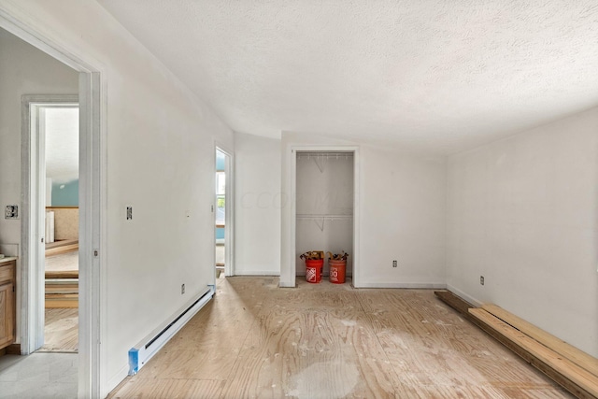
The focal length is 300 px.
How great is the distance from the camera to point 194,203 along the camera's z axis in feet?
11.3

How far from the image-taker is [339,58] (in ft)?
6.49

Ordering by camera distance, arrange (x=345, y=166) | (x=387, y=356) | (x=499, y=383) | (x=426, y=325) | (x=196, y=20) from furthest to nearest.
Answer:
(x=345, y=166) → (x=426, y=325) → (x=387, y=356) → (x=499, y=383) → (x=196, y=20)

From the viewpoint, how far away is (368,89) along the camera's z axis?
2.41 metres

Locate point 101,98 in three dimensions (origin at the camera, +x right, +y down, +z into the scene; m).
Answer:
(-1.21, -0.62, 1.85)

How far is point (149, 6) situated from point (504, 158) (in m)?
3.43

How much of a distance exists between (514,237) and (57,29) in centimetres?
390

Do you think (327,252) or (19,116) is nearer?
(19,116)

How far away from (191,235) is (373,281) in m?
2.70

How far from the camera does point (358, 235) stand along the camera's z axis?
177 inches

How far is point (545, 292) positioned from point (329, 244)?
3.07 metres

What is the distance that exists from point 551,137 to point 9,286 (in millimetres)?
4601

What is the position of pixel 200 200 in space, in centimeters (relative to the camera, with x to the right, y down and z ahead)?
(-118, 1, 362)

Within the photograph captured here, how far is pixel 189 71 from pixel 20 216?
1.79 m

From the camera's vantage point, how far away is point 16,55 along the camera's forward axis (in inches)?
96.7

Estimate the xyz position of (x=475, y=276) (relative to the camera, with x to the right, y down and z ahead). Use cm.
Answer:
(217, 94, 372)

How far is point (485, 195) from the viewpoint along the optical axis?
3527mm

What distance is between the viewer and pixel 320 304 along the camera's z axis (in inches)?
147

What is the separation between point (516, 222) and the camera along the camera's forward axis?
3.01m

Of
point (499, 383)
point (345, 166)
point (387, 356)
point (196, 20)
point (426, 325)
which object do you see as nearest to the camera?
point (196, 20)

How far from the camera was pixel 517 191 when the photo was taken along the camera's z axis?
118 inches

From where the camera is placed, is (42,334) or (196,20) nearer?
(196,20)
